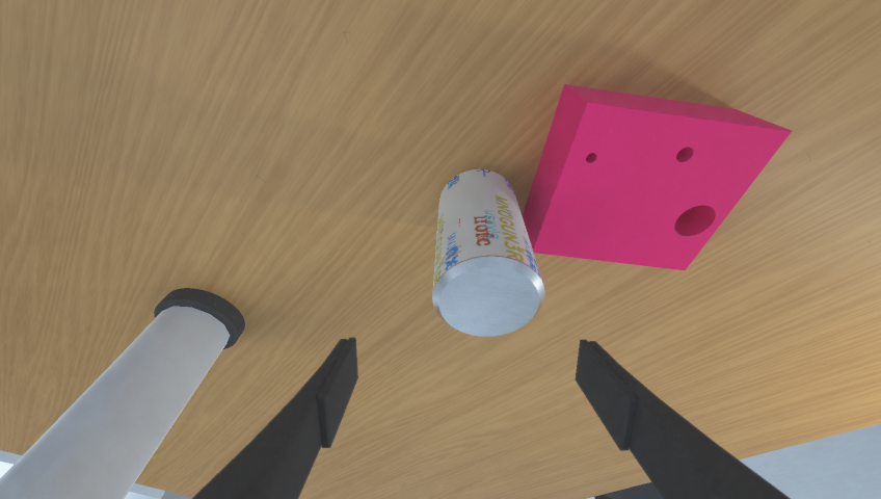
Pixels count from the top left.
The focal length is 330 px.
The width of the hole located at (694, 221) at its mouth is 2.6cm.
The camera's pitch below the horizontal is 53°.
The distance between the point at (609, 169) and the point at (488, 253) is 10.6cm.
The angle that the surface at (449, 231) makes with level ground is 90°.
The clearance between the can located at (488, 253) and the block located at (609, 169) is 1.0cm.
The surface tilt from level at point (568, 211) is 0°.
